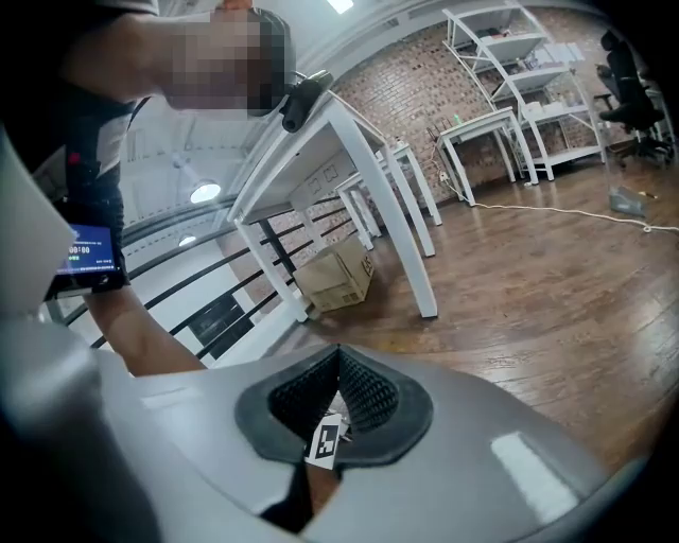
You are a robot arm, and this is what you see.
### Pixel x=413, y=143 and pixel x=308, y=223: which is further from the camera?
pixel x=413, y=143

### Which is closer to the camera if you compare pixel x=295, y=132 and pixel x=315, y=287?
pixel x=295, y=132

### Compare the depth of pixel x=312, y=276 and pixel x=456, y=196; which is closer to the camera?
pixel x=312, y=276

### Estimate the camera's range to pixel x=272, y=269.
roughly 87.0 cm

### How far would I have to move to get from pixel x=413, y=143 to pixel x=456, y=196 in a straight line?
roughly 85.0 cm

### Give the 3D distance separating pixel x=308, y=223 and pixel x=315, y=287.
roughly 55.9 cm

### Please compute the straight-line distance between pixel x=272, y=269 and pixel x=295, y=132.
roughly 69.1 cm

